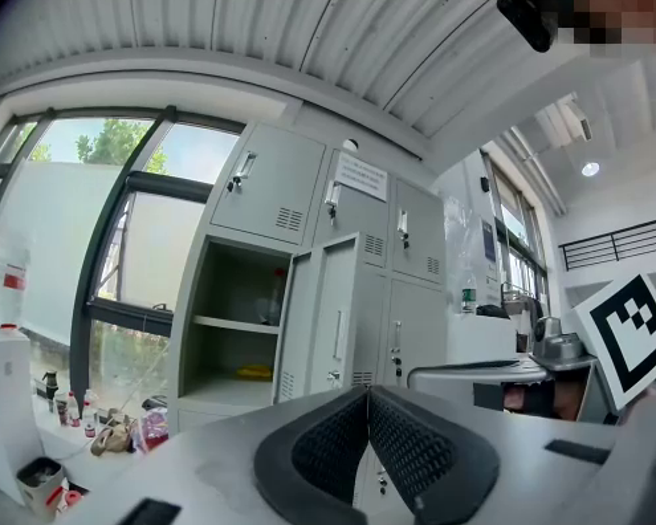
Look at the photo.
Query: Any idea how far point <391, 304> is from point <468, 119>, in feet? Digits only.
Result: 5.2
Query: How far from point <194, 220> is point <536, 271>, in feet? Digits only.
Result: 18.1
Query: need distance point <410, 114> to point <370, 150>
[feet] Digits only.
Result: 1.7
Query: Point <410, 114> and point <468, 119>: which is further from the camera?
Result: point <410, 114>
